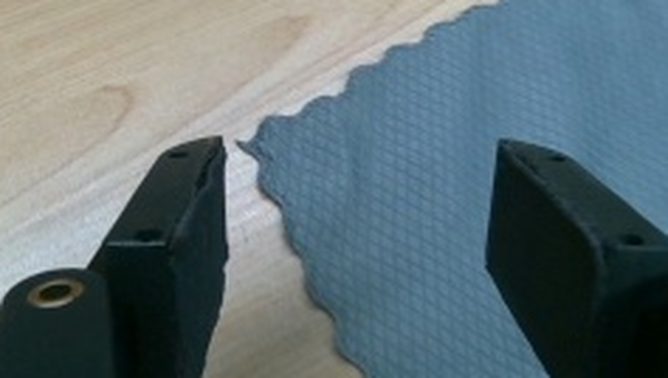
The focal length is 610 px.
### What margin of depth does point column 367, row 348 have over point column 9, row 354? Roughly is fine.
77 mm.

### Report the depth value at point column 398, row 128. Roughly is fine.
156 mm.

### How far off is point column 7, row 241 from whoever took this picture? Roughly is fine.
132 mm.

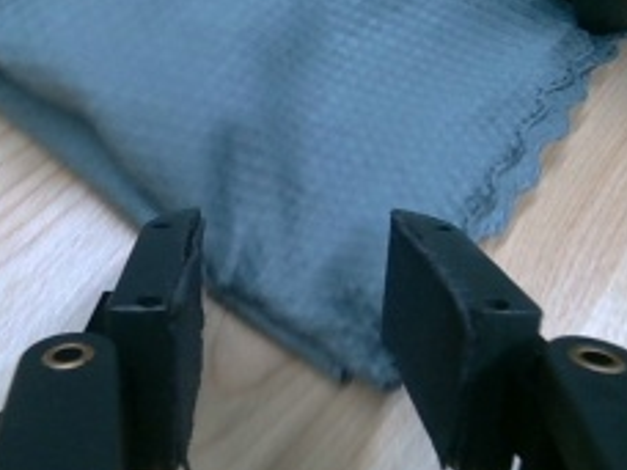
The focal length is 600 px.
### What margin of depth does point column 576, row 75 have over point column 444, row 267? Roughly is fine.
71 mm.

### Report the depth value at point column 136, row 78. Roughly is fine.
120 mm.

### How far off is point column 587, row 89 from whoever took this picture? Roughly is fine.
152 mm.

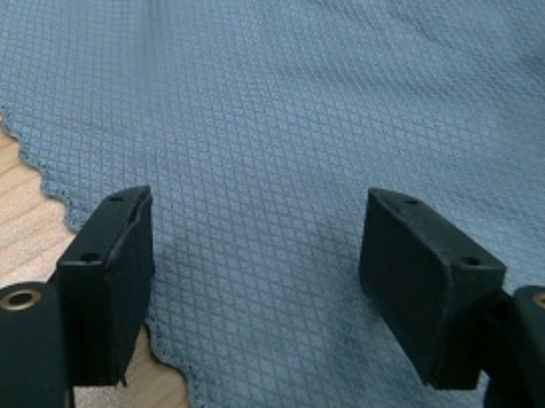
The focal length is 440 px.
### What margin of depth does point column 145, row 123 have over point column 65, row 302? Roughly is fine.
65 mm.

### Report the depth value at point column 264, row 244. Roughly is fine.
113 mm.

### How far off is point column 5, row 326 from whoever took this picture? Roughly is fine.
55 mm.

